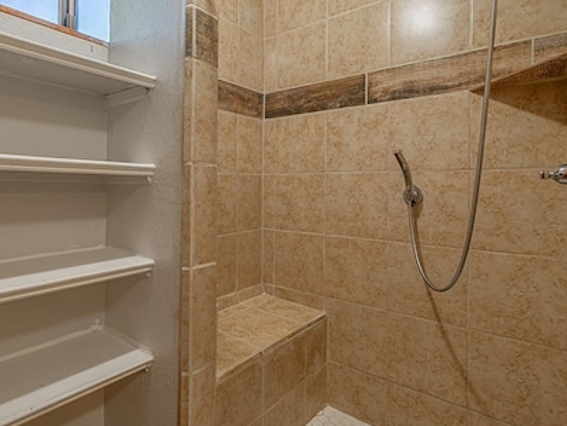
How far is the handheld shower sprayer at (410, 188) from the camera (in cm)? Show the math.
Endpoints: (400, 150), (413, 207)
Real size ≈ 23.7 cm
Apparent size = √((413 − 400)² + (207 − 150)²) = 58 px
Focal length ≈ 330 px
Depth = focal length × real size / apparent size = 330 × 23.7 / 58 = 134.8 cm
